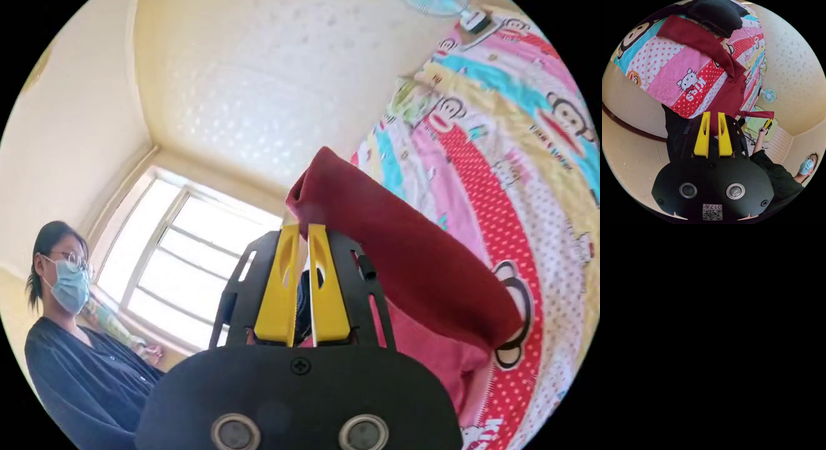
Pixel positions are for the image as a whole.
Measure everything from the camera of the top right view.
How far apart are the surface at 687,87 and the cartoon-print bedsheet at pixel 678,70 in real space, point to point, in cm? About 7.1 cm
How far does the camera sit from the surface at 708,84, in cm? About 28.3 cm
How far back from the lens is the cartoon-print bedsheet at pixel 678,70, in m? About 0.170 m
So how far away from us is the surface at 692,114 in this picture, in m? About 0.315 m
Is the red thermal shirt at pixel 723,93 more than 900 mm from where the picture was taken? Nope
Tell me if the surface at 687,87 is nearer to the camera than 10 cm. Nope
